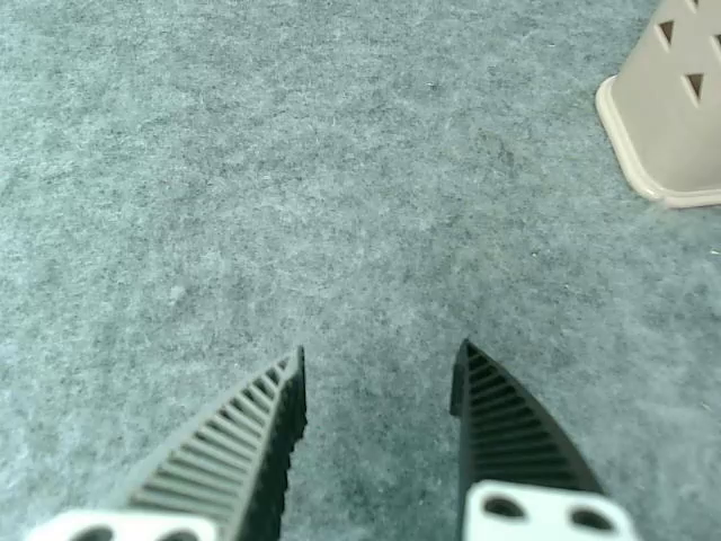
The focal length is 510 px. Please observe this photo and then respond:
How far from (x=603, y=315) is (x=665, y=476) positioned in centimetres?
5.0

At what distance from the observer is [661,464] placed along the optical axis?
0.153 metres

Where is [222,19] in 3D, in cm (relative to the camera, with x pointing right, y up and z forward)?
(-5.1, 9.9, 20.9)

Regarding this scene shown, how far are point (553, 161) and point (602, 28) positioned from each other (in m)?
0.074

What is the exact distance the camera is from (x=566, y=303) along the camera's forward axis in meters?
0.169

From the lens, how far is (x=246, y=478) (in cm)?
8.4

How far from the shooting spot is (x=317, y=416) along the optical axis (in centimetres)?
15.1

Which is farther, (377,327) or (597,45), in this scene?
(597,45)

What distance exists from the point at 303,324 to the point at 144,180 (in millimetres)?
75

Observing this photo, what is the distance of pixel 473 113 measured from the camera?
197 mm

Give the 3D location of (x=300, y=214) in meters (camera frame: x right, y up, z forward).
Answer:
(-0.017, 0.017, 0.176)

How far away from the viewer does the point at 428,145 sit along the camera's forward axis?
0.622 feet

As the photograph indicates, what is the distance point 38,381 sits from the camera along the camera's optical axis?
0.150 m

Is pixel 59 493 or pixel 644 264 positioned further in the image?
pixel 644 264

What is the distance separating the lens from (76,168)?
177 millimetres

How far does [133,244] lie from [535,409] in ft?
0.432

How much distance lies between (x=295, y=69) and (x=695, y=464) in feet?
0.628

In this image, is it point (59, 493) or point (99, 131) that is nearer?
point (59, 493)

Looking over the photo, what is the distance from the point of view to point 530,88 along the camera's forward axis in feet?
0.663

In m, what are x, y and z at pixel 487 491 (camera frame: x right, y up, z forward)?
(0.020, -0.033, 0.074)

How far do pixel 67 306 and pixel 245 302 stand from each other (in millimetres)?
54
